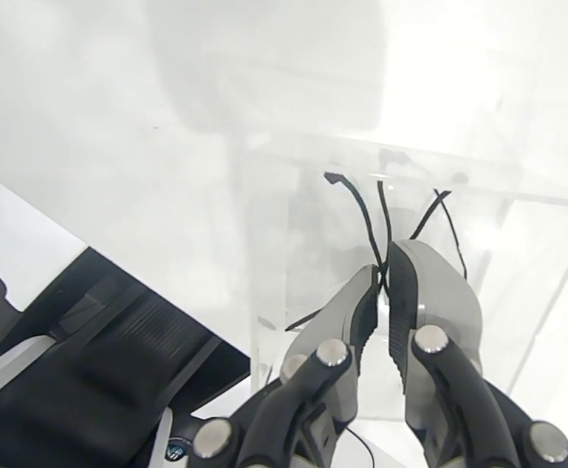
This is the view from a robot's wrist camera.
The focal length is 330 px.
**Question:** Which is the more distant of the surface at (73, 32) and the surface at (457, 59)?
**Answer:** I think the surface at (73, 32).

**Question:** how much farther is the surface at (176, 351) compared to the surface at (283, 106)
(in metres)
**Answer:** by 0.462 m

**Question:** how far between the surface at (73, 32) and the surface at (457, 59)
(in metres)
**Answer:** That's roughly 0.117 m.

